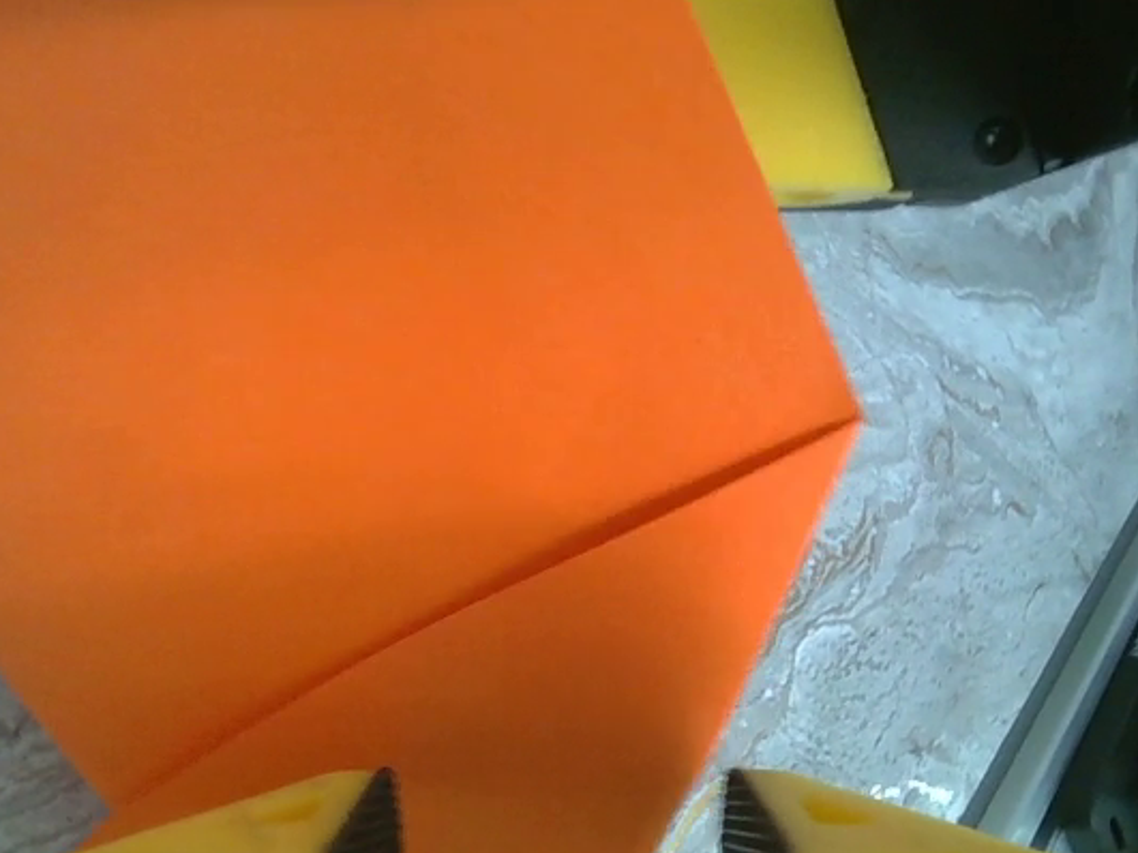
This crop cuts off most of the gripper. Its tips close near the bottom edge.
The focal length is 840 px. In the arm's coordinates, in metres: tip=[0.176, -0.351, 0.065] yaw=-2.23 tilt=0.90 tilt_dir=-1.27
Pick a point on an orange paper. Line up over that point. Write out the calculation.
Orange paper: at (350, 391)
Going straight down, the gripper lands at: (370, 785)
Offset right in the image ≈ -0.026 m
Offset up in the image ≈ 0.045 m
Image right, in the arm's axes = (cos(yaw), sin(yaw)) = (cos(-2.23), sin(-2.23)) = (-0.612, -0.790)
Image up, in the arm's axes = (-sin(yaw), cos(yaw)) = (0.790, -0.612)
Move = offset right · image right + offset up · image up = -0.026 · (-0.612, -0.790) + 0.045 · (0.790, -0.612) = (0.051, -0.007) m
Target = tip + move = (0.176, -0.351) + (0.051, -0.007) = (0.227, -0.358) m
Distance to move = √(0.051² + (-0.007)²) = 0.051 m
Lined up already (within 0.02 m)? 0.051 ≥ 0.02, so no
